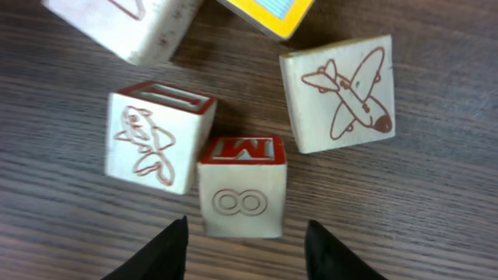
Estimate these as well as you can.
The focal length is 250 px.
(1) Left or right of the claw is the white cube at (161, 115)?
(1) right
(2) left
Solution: 2
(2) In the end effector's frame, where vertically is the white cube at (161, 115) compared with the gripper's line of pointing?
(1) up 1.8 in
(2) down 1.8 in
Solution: 1
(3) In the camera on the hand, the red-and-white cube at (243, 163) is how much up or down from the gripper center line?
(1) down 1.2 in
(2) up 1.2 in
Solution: 2
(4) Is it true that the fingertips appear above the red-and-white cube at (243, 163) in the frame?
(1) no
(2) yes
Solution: 1
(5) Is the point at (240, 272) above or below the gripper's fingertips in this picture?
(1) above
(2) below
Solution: 2
